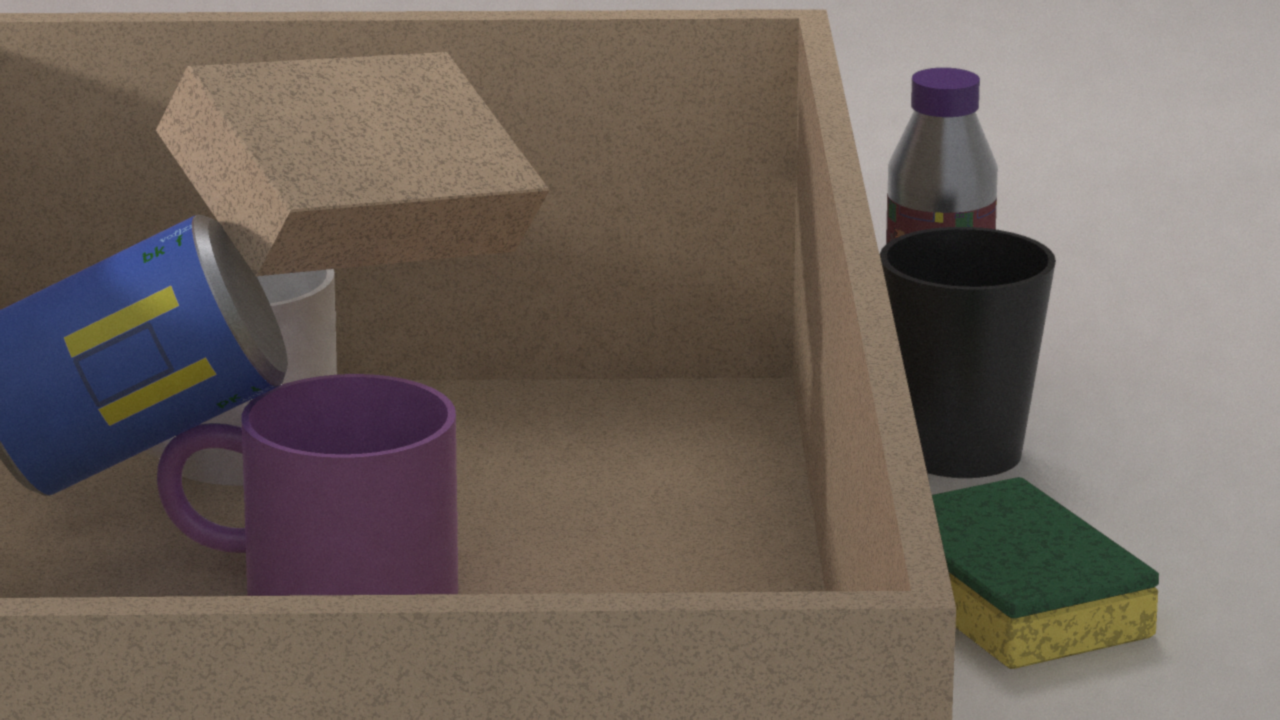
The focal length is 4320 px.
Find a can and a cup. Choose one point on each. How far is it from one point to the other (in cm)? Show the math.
Can: at (132, 355), depth ≈ 165.5 cm
Cup: at (969, 340), depth ≈ 179.2 cm
Gap in the image plane ≈ 33.1 cm
Depth gap = 179.2 - 165.5 = 13.7 cm
Distance = sqrt(gap in the image plane^2 + depth gap^2) = sqrt(33.1^2 + 13.7^2) = 35.8 cm
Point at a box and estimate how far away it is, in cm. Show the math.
Position in the image: (350, 161)
Opposite edges: (185, 173), (522, 154)
Size in the image = sqrt((522 - 185)^2 + (173 - 154)^2) = 338 px
Actual size ≈ 14.1 cm
Distance = focal length * actual size / size in the image = 4320 * 14.1 / 338 = 180.2 cm
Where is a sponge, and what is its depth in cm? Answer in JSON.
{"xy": [1039, 576], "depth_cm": 166.9}
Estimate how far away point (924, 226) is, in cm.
189.9
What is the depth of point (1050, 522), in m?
1.715
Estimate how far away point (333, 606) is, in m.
1.313
